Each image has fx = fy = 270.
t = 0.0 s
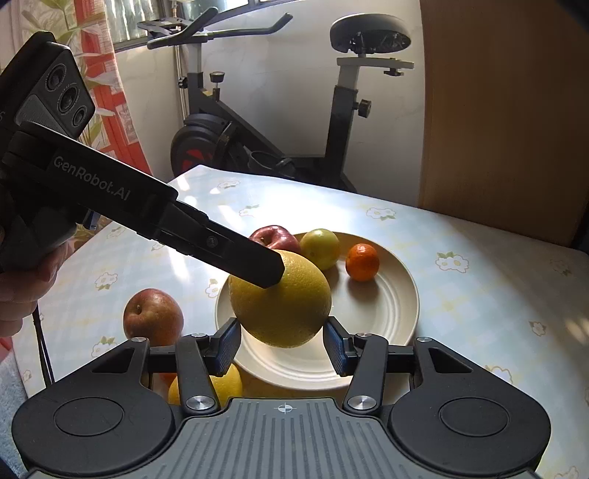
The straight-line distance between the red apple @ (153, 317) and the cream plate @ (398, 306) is 23.5 centimetres.
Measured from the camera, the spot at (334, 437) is 4.7 centimetres away.
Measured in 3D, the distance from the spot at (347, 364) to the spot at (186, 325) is 23.9 centimetres.
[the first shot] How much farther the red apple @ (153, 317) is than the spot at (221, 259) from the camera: 13.0 centimetres.
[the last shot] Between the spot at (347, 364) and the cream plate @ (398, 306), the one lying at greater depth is the cream plate @ (398, 306).
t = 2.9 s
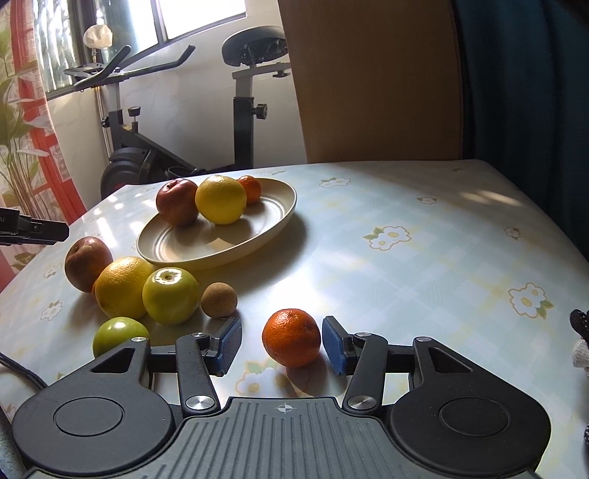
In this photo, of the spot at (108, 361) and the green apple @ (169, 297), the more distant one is the green apple @ (169, 297).
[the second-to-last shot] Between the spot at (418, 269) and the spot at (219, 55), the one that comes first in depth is the spot at (418, 269).
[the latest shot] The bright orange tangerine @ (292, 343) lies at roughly 13.1 centimetres from the camera.
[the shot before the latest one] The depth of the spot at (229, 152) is 96.5 centimetres.
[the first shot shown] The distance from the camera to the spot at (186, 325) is 29.0 centimetres.
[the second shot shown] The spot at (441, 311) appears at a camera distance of 17.0 centimetres.
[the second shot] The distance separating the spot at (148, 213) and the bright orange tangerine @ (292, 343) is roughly 41.4 centimetres.
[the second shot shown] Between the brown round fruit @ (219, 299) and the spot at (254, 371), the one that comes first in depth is the spot at (254, 371).
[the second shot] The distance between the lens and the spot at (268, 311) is 20.9 centimetres.
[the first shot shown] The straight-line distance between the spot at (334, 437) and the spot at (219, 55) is 140.9 centimetres.
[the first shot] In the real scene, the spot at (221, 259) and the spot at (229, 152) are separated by 96.3 centimetres, point to point.
